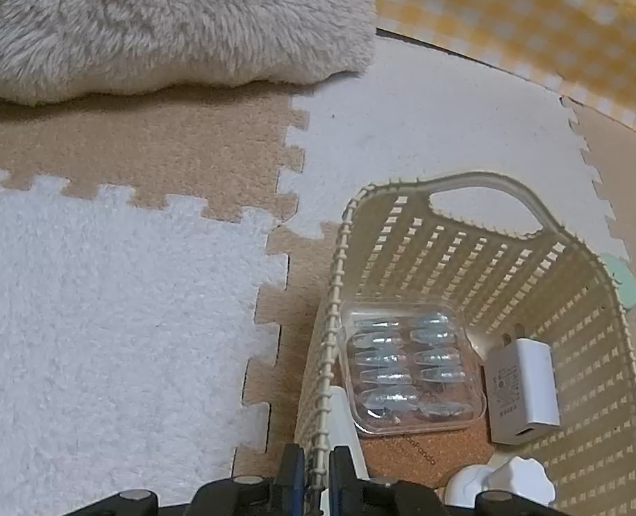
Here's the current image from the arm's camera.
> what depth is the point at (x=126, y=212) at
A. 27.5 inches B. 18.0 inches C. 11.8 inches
C. 11.8 inches
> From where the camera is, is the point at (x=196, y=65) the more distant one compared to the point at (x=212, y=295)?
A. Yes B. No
A. Yes
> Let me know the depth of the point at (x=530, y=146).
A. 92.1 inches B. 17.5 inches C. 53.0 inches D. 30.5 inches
B. 17.5 inches
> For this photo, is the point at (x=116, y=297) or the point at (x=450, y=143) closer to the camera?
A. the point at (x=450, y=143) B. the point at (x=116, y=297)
B. the point at (x=116, y=297)
